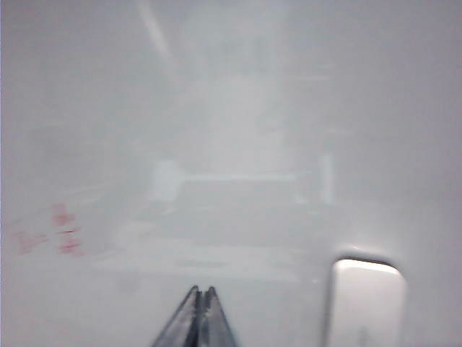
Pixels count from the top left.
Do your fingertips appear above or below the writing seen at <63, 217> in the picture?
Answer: below
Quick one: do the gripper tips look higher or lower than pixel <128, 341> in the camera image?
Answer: higher
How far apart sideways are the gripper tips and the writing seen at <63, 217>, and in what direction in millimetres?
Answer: 193 mm to the left
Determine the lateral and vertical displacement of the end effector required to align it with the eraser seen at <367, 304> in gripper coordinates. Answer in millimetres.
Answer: 137 mm to the right; 199 mm down
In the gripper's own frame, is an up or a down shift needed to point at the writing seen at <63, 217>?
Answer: down
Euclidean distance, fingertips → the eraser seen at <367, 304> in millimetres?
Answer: 284 mm
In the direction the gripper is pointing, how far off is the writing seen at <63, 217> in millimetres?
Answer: 229 mm
